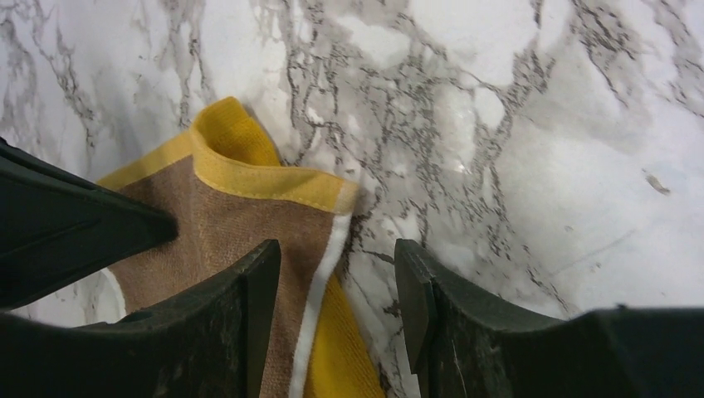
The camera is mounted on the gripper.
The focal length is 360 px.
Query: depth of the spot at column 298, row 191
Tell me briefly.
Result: Approximately 15.6 centimeters.
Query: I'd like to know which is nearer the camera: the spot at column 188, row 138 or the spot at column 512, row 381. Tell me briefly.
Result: The spot at column 512, row 381 is the nearer one.
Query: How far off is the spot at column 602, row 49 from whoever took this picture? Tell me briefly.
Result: Somewhere near 12.9 centimeters.
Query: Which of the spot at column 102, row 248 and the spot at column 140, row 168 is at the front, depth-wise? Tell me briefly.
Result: The spot at column 102, row 248, it seems.
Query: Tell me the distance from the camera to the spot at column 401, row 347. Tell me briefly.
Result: I'd estimate 15.2 centimeters.
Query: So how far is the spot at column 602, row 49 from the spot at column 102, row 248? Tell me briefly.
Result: Estimated: 23.4 centimeters.
